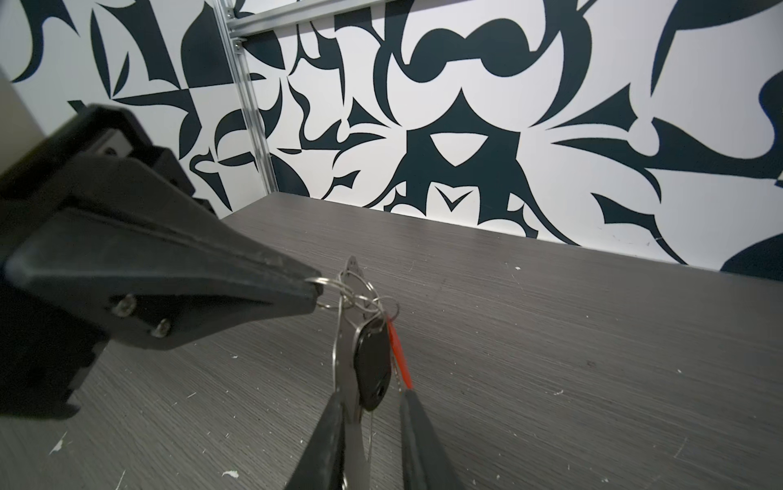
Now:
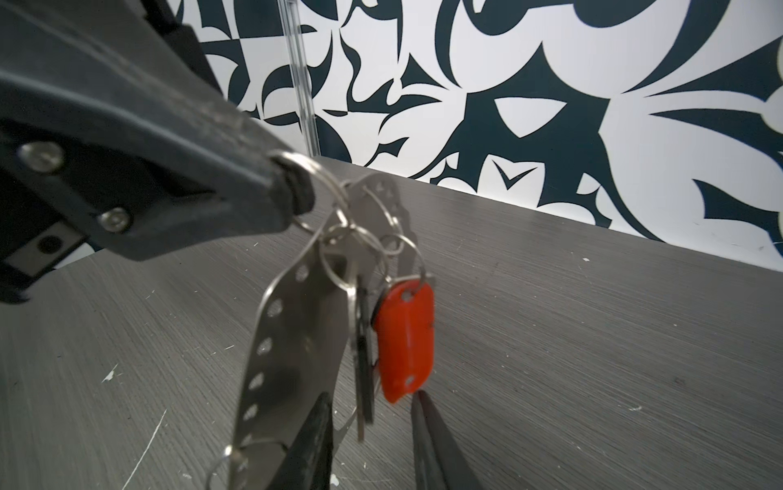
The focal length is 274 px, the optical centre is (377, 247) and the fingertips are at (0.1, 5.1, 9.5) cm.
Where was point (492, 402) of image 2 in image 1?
[443, 407]
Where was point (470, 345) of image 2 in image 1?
[423, 358]
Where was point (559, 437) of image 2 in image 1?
[499, 429]
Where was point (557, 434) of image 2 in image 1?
[497, 426]
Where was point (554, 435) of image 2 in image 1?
[495, 427]
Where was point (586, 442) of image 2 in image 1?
[520, 428]
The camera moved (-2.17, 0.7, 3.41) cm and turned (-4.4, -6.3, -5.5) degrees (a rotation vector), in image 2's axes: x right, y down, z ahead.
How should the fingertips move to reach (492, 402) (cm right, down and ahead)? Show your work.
Match in image 1: (443, 407)
Lens distortion: small
With the camera's turn undone = (443, 407) rotated by (4.4, 6.3, 5.5) degrees = (458, 391)
Disparity in x = 458 − 492 = -34 px
Pixels from centre = 458 − 377 = 81 px
Depth = (focal length × move right − pixels from centre × move ahead) / disparity = (274 × (-2.17) − 81 × 3.41) / (-34) = (-594.58 − 276.21) / (-34) = -870.79 / (-34) = 25.6 cm
Right of the camera ≈ 10.8 cm
Down from the camera ≈ 13.5 cm
Offset = (right, down, depth) − fingertips = (10.8, 13.5, 25.6) − (0.1, 5.1, 9.5) = (10.7, 8.4, 16.1) cm
Is that point where the fingertips would close? no
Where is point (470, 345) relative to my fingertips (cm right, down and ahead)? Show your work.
Match in image 1: (423, 358)
Lens distortion: small
With the camera's turn undone = (423, 358) rotated by (4.4, 6.3, 5.5) degrees = (443, 342)
Disparity in x = 443 − 470 = -27 px
Pixels from centre = 443 − 377 = 66 px
Depth = (focal length × move right − pixels from centre × move ahead) / disparity = (274 × (-2.17) − 66 × 3.41) / (-27) = (-594.58 − 225.06) / (-27) = -819.64 / (-27) = 30.4 cm
Right of the camera ≈ 10.3 cm
Down from the camera ≈ 10.1 cm
Offset = (right, down, depth) − fingertips = (10.3, 10.1, 30.4) − (0.1, 5.1, 9.5) = (10.2, 5.0, 20.9) cm
Is that point where the fingertips would close? no
